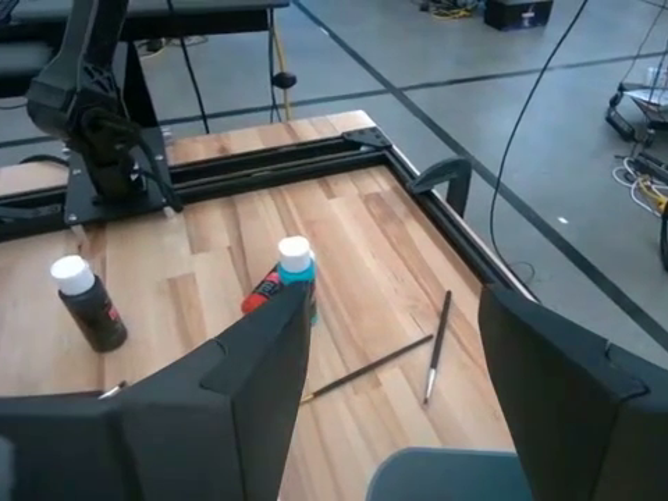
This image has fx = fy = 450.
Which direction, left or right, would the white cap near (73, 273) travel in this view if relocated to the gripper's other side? Right
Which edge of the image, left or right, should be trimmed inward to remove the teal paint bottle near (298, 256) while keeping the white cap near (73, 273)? Right
